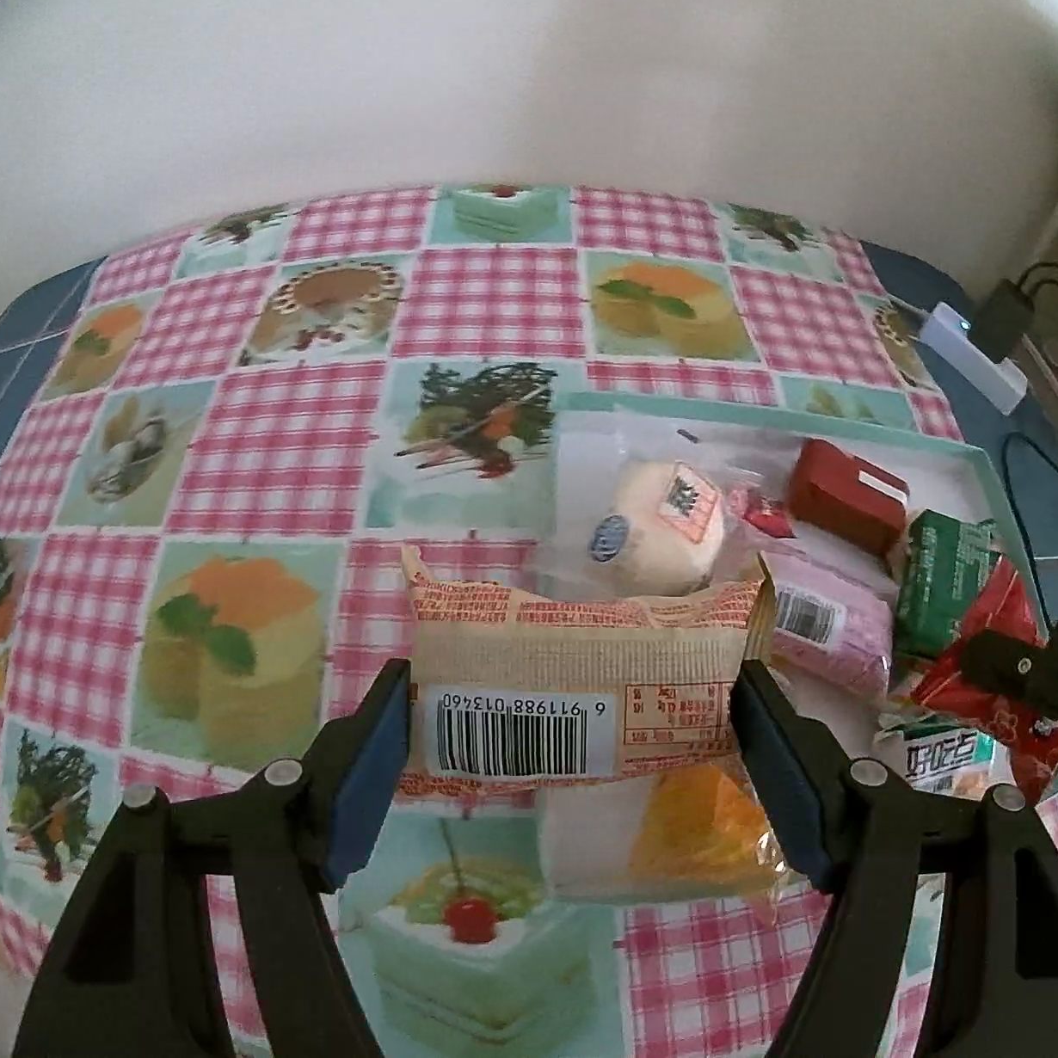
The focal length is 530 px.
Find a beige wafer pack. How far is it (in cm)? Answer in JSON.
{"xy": [531, 691], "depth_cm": 10.1}
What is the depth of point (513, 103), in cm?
34.7
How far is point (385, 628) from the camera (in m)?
0.223
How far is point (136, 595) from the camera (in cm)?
21.4
